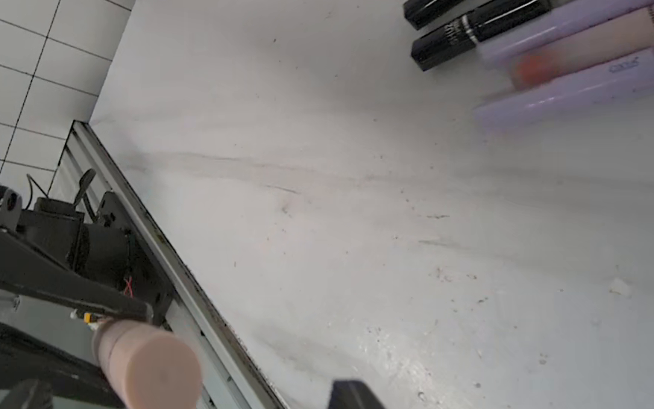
Of the point at <195, 4> and the point at <333, 295>, which has the smaller depth? -> It's the point at <333, 295>.
Which is the closer of the two, the point at <538, 139> or the point at <418, 67>? -> The point at <538, 139> sits closer.
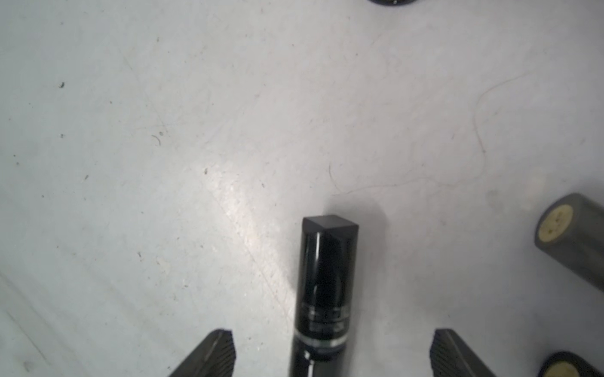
Of the point at <66, 364> and the point at <177, 2>, which has the smaller depth? -> It's the point at <177, 2>.
Which is the closer of the two, the point at <160, 85> or the point at <10, 40>? -> The point at <160, 85> sits closer.
